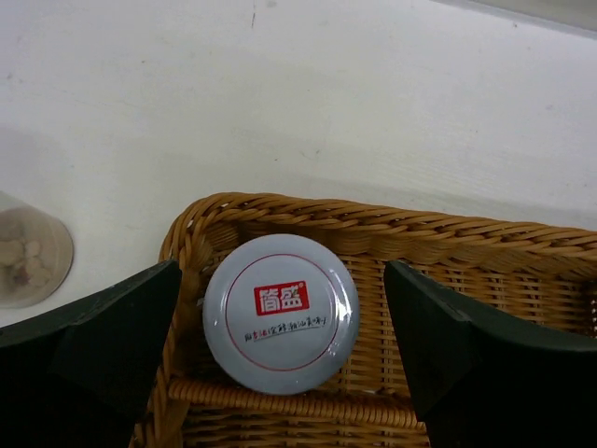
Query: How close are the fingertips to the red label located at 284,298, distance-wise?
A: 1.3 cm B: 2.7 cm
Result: A
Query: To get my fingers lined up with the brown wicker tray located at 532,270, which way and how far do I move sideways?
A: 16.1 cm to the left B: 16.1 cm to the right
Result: B
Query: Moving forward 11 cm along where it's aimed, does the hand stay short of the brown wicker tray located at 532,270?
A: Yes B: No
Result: B
